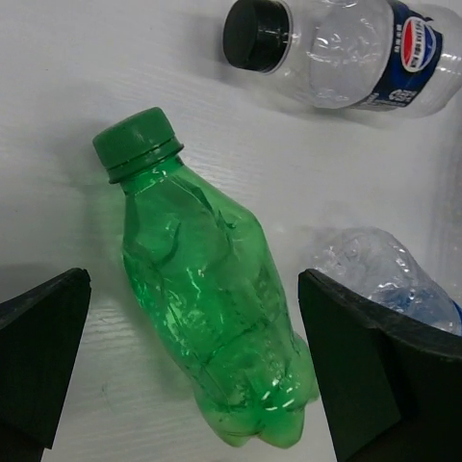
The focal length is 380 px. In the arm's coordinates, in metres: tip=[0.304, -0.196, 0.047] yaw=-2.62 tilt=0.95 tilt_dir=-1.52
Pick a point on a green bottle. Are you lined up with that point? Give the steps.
Green bottle: at (200, 269)
Spot straight below the gripper: (193, 277)
Error right in the picture ≈ 0.000 m
Error up in the picture ≈ 0.004 m
Picture right, in the arm's axes = (cos(yaw), sin(yaw)) = (cos(-2.62), sin(-2.62)) = (-0.867, -0.498)
Picture up, in the arm's axes = (-sin(yaw), cos(yaw)) = (0.498, -0.867)
Move = error right · picture right + error up · picture up = 0.000 · (-0.867, -0.498) + 0.004 · (0.498, -0.867) = (0.002, -0.003) m
Target = tip + move = (0.304, -0.196) + (0.002, -0.003) = (0.306, -0.199) m
Distance to move = √(0.002² + (-0.003)²) = 0.004 m
Lined up (within 0.02 m)? 0.004 < 0.02, so yes
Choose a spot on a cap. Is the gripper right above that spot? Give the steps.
Cap: at (256, 33)
Spot straight below the gripper: (193, 277)
Error right in the picture ≈ 0.032 m
Error up in the picture ≈ 0.102 m
Picture right, in the arm's axes = (cos(yaw), sin(yaw)) = (cos(-2.62), sin(-2.62)) = (-0.867, -0.498)
Picture up, in the arm's axes = (-sin(yaw), cos(yaw)) = (0.498, -0.867)
Move = error right · picture right + error up · picture up = 0.032 · (-0.867, -0.498) + 0.102 · (0.498, -0.867) = (0.023, -0.104) m
Target = tip + move = (0.304, -0.196) + (0.023, -0.104) = (0.327, -0.300) m
Distance to move = √(0.023² + (-0.104)²) = 0.107 m
Lined up (within 0.02 m)? 0.107 ≥ 0.02, so no
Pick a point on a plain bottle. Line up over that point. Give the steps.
Plain bottle: at (372, 55)
Spot straight below the gripper: (193, 277)
Error right in the picture ≈ 0.090 m
Error up in the picture ≈ 0.099 m
Picture right, in the arm's axes = (cos(yaw), sin(yaw)) = (cos(-2.62), sin(-2.62)) = (-0.867, -0.498)
Picture up, in the arm's axes = (-sin(yaw), cos(yaw)) = (0.498, -0.867)
Move = error right · picture right + error up · picture up = 0.090 · (-0.867, -0.498) + 0.099 · (0.498, -0.867) = (-0.029, -0.131) m
Target = tip + move = (0.304, -0.196) + (-0.029, -0.131) = (0.275, -0.327) m
Distance to move = √((-0.029)² + (-0.131)²) = 0.134 m
Lined up before moving (within 0.02 m)? 0.134 ≥ 0.02, so no
